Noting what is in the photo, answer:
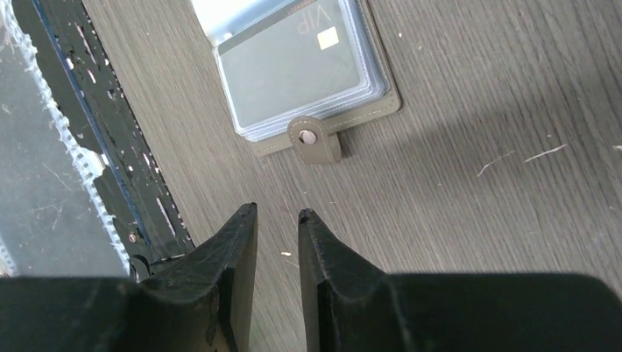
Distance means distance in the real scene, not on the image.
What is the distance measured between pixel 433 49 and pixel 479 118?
1.55 inches

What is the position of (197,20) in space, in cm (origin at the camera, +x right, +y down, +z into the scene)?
(-7.6, -10.4, 24.6)

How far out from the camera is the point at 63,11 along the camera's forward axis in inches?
12.42

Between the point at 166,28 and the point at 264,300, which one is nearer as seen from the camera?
the point at 166,28

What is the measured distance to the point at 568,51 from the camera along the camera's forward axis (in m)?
0.159

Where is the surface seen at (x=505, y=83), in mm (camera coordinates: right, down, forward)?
(86, -41, 173)

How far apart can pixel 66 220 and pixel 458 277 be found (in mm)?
504

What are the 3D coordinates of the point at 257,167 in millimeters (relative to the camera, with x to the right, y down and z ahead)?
(-37, -6, 261)

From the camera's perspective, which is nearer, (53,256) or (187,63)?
(187,63)

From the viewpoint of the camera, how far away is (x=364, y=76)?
18.7 cm

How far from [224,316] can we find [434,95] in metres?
0.156

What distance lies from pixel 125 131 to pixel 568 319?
1.143ft

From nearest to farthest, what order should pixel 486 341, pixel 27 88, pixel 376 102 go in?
pixel 486 341 < pixel 376 102 < pixel 27 88

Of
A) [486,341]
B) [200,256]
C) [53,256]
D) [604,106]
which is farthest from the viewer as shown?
[53,256]

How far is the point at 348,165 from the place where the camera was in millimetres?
226

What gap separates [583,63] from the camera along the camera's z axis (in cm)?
15.8

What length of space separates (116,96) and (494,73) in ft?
0.950

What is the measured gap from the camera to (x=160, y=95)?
0.287 m

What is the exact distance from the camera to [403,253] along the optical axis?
0.227 metres

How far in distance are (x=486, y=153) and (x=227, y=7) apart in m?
0.162

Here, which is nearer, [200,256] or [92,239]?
[200,256]

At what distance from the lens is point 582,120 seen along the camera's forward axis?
16.5 centimetres

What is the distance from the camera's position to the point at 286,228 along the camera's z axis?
0.267m
